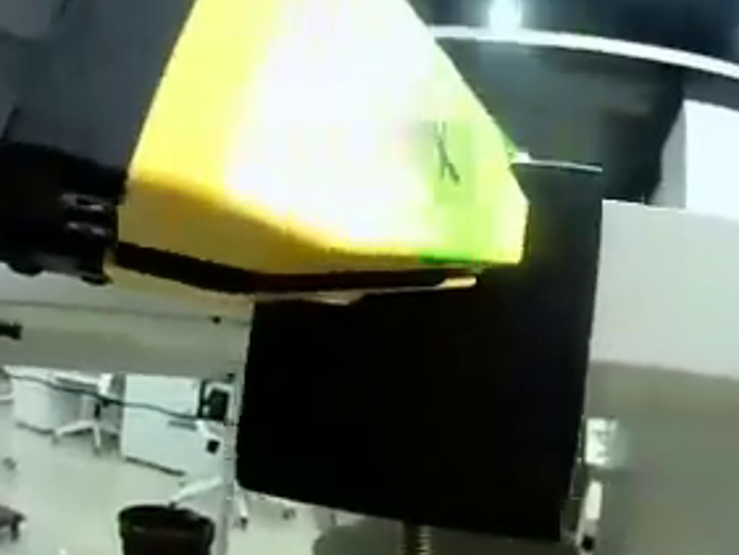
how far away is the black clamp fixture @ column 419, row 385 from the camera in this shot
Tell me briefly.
The black clamp fixture @ column 419, row 385 sits about 0.070 metres away.
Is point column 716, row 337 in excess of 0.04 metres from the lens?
yes
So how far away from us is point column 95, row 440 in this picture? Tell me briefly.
Roughly 3.410 metres.
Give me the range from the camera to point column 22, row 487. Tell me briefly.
2.102 metres, roughly.
